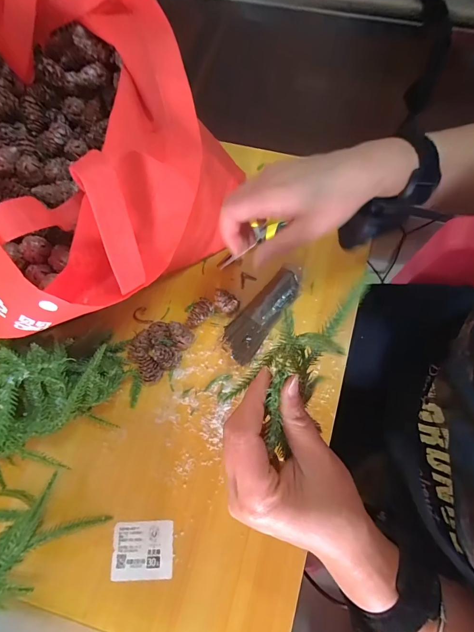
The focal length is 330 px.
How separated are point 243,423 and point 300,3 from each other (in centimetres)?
60.4

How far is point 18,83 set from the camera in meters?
0.371

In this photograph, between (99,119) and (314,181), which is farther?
(99,119)

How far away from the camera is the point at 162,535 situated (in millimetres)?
334

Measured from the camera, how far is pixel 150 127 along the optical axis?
0.317m

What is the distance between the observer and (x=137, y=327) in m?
0.406

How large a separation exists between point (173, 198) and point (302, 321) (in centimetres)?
19.1

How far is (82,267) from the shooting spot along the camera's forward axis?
275mm

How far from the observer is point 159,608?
315 millimetres

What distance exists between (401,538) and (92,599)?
0.322m

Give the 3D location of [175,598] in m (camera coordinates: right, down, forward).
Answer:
(-0.055, 0.262, 0.315)

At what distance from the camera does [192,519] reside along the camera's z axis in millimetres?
333

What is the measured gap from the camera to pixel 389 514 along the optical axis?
37.0 cm

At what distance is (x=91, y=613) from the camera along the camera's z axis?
323 mm

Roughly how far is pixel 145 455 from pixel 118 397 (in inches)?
2.70

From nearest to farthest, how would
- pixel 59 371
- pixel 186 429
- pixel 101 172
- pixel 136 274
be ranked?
pixel 101 172 < pixel 136 274 < pixel 59 371 < pixel 186 429

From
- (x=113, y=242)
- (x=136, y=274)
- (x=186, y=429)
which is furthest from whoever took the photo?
(x=186, y=429)

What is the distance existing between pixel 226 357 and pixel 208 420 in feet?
0.227

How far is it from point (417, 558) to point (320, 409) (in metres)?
0.192

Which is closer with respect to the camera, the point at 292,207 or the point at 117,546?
the point at 292,207

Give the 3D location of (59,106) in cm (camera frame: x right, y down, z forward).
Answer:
(-19.7, -23.5, 38.9)

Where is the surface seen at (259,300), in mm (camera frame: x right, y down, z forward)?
(27, -17, 368)
